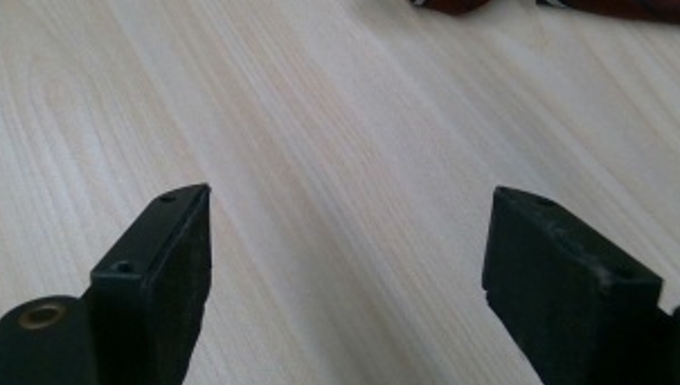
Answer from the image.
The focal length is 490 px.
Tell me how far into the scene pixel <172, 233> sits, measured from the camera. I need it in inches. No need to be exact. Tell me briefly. 3 inches or so.
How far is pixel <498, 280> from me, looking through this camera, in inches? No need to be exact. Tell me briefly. 4 inches or so.
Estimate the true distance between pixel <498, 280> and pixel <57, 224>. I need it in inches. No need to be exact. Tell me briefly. About 6 inches apart.
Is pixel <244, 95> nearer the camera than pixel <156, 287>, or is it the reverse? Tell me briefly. Should be pixel <156, 287>.
